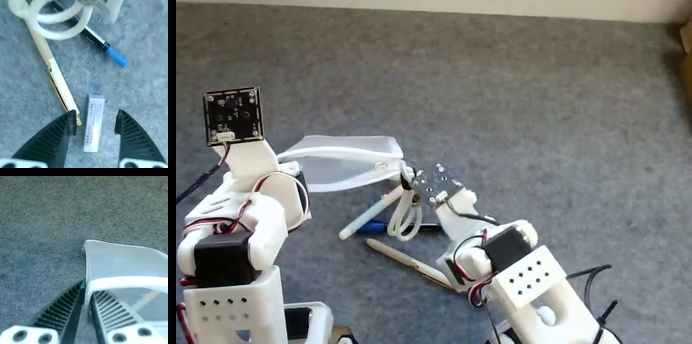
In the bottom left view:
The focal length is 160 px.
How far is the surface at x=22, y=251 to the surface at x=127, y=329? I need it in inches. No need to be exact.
They're about 11 inches apart.
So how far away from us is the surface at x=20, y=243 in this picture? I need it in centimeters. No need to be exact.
That's 32 centimeters.
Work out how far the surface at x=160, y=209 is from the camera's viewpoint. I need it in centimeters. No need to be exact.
Estimated at 35 centimeters.
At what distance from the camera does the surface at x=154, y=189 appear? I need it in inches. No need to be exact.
The depth is 14 inches.
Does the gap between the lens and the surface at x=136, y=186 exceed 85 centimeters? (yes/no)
No.
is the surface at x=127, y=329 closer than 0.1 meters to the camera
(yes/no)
Yes.
